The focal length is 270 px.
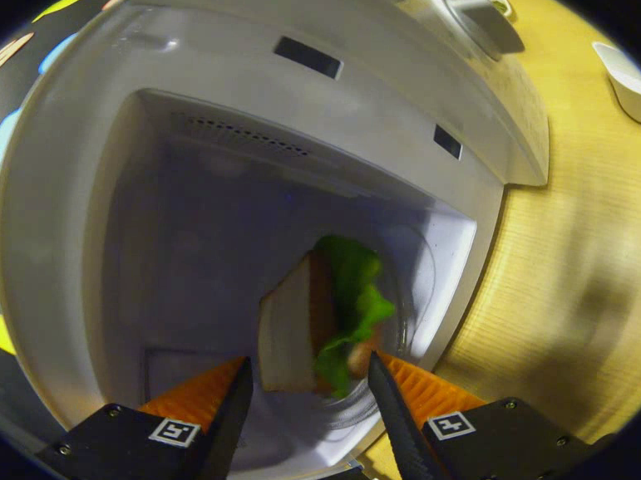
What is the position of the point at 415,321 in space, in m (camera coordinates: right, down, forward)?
(0.062, 0.059, 0.157)

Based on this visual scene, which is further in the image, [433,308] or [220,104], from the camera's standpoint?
[433,308]

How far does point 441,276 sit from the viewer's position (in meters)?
0.150

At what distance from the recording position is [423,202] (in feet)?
0.429

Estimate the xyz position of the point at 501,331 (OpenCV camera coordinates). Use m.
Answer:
(0.127, 0.070, 0.143)

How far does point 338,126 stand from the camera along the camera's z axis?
3.10 inches

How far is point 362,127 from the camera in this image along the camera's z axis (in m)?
0.083

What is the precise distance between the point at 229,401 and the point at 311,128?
0.119 m

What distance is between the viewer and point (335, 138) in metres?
0.080

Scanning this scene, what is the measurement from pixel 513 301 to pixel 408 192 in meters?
0.119

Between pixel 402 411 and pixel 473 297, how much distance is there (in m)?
0.124

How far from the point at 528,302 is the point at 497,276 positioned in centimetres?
3.3

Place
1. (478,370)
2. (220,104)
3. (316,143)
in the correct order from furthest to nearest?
(478,370) → (316,143) → (220,104)

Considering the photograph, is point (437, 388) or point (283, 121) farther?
point (437, 388)

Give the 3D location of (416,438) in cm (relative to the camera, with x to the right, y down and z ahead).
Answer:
(3.3, 7.3, 6.0)

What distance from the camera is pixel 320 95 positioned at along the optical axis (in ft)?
0.235

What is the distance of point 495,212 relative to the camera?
0.474 ft

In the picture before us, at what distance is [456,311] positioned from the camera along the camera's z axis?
0.152m

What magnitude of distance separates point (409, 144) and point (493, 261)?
128 mm

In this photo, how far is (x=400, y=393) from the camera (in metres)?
0.092

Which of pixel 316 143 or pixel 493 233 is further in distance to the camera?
pixel 493 233

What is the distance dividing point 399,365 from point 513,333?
0.305 ft

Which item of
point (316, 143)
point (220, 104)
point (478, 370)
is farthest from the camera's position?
point (478, 370)
